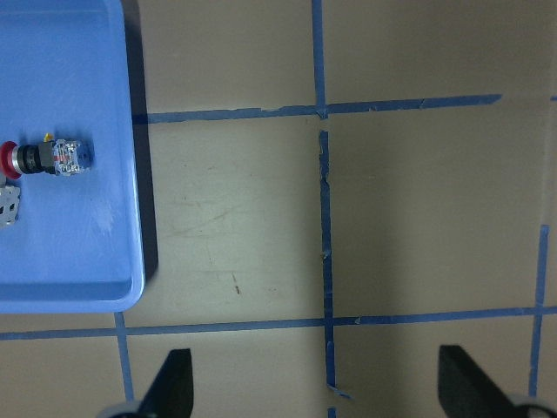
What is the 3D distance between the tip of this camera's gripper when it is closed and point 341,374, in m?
0.350

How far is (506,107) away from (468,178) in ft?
0.262

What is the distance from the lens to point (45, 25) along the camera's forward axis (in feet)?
1.318

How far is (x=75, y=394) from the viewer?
482mm

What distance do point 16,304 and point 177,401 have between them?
1.311ft

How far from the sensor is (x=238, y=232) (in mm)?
443

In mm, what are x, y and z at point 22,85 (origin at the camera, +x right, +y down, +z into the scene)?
(-266, -129, 414)

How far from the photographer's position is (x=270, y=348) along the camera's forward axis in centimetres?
47.0

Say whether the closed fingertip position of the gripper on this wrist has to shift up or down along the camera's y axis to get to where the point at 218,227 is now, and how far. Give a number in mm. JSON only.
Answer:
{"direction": "up", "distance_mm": 39}

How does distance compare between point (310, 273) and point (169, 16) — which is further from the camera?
point (310, 273)

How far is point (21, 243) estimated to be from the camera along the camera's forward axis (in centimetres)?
44.5

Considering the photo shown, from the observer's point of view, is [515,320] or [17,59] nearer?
[17,59]

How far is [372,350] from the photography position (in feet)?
1.544

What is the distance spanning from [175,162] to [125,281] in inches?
5.75

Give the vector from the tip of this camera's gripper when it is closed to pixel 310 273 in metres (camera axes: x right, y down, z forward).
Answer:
(0.020, 0.013, 0.292)

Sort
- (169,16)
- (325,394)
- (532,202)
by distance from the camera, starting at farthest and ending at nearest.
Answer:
(325,394)
(532,202)
(169,16)

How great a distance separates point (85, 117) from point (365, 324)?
0.379 meters

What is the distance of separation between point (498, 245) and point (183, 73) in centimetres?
38.4

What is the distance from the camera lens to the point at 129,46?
0.404 m

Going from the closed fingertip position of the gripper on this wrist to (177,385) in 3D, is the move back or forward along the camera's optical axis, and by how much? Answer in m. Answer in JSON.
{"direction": "back", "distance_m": 0.035}

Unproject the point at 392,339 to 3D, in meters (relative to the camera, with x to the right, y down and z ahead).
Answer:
(0.130, 0.149, 0.468)

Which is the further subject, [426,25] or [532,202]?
[532,202]

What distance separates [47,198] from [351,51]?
1.168 feet

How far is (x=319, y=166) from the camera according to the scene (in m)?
0.428

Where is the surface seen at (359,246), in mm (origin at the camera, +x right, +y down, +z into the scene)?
(87, 39, 445)

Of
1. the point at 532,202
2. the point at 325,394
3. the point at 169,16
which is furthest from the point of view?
the point at 325,394

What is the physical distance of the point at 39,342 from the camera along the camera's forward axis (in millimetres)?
469
